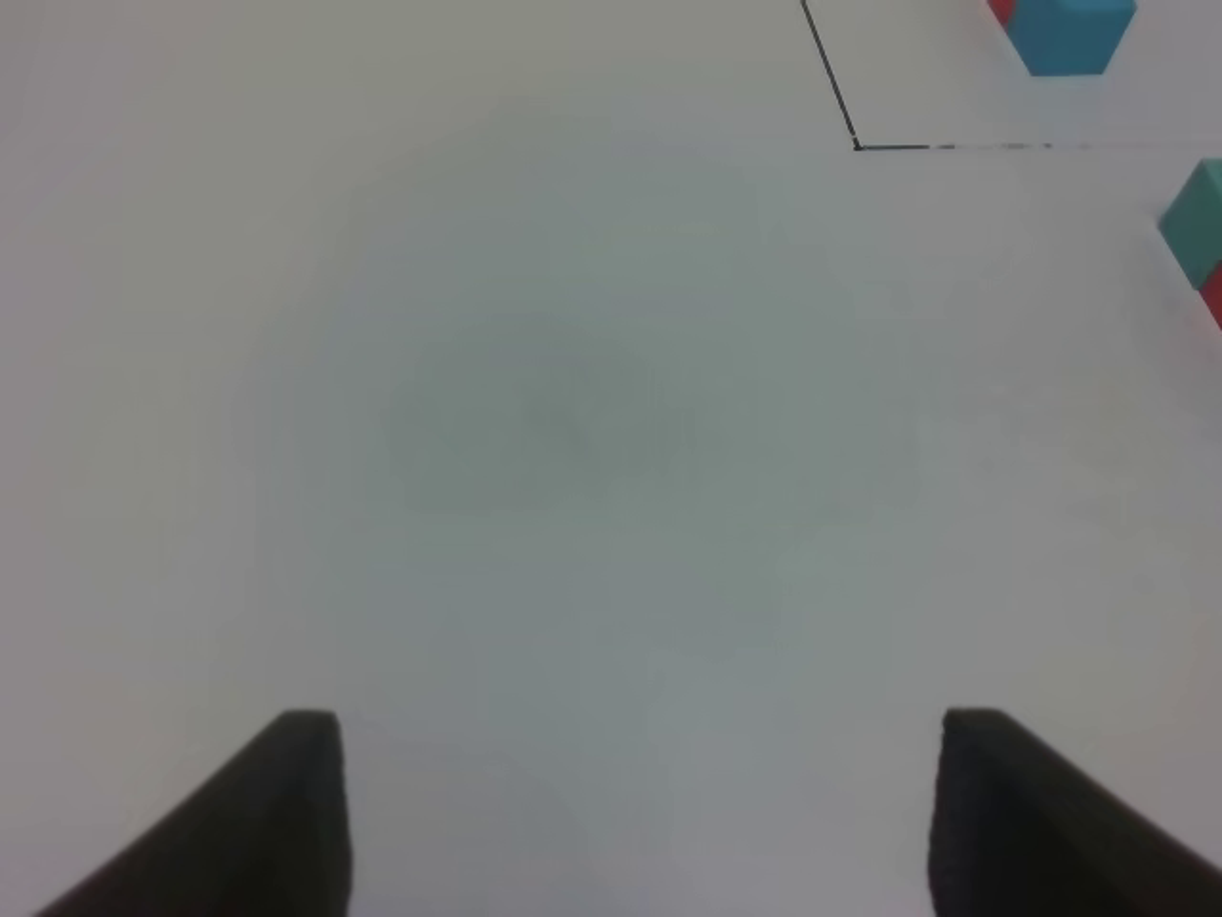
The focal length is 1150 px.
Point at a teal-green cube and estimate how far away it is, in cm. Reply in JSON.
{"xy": [1190, 228], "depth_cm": 49.7}
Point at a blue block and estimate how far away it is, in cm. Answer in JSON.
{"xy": [1062, 37], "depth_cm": 57.0}
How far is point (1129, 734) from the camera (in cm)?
38.2
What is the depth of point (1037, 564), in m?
0.418
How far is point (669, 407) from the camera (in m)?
0.443
